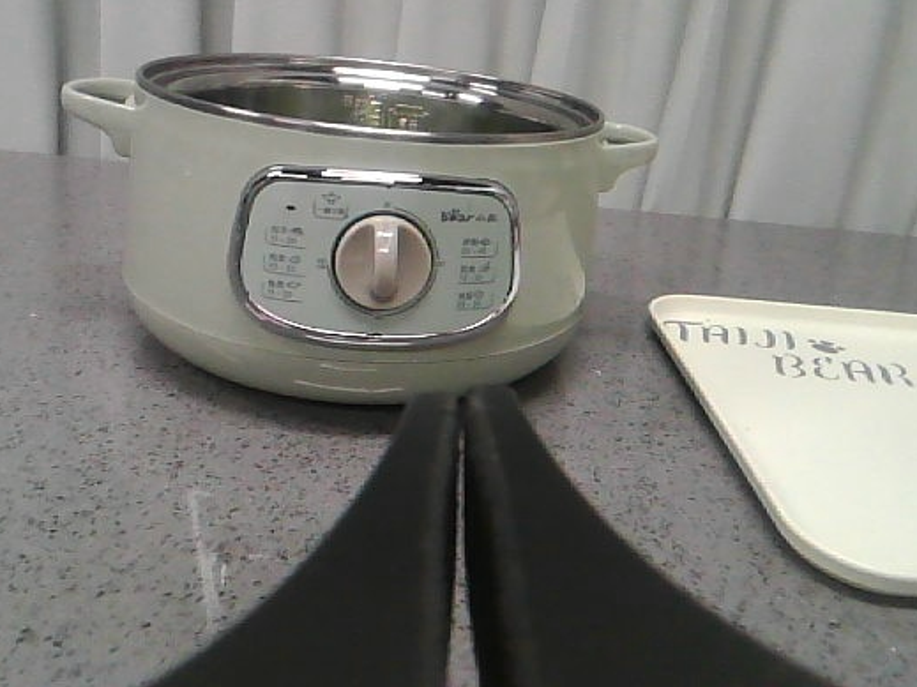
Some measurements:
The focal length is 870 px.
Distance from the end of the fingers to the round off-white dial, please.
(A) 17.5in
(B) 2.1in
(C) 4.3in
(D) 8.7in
D
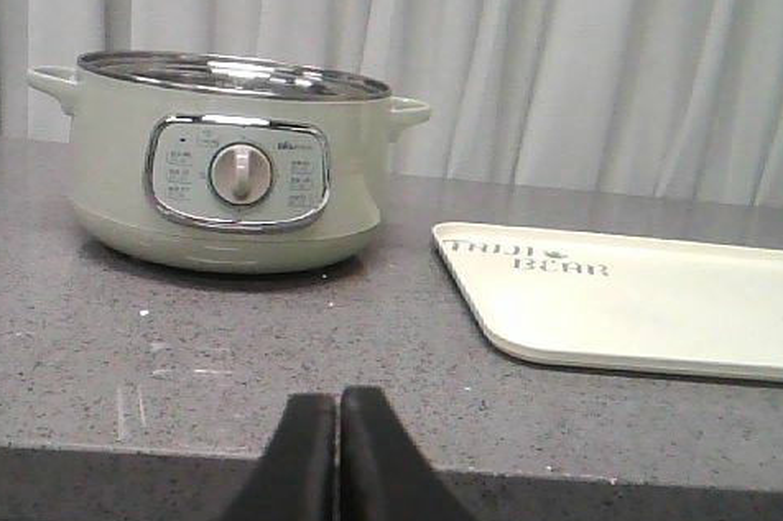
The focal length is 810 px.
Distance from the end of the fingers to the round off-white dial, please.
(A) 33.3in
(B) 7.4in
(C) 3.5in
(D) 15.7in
D
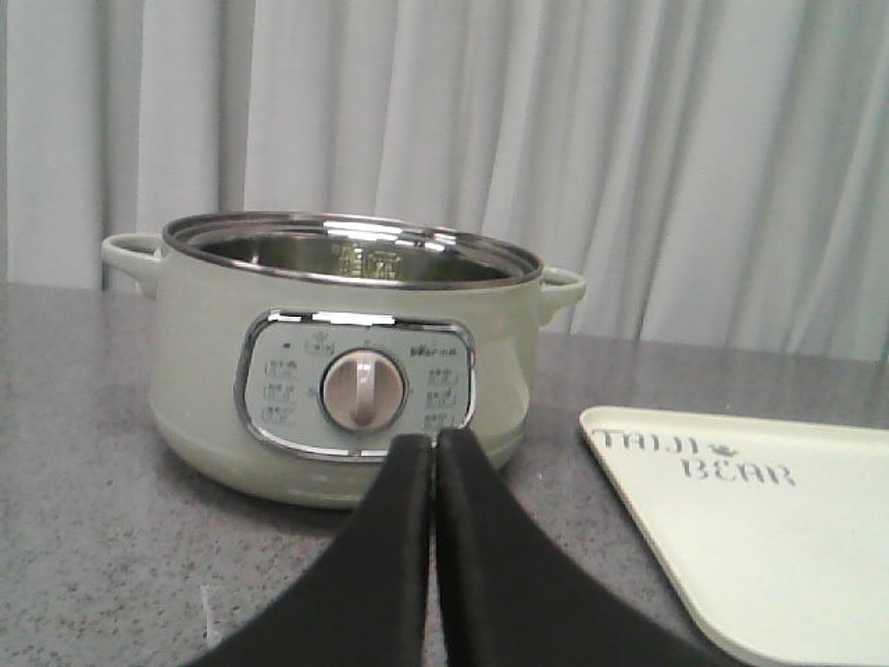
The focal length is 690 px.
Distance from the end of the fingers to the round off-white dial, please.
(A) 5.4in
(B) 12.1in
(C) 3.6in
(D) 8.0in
D
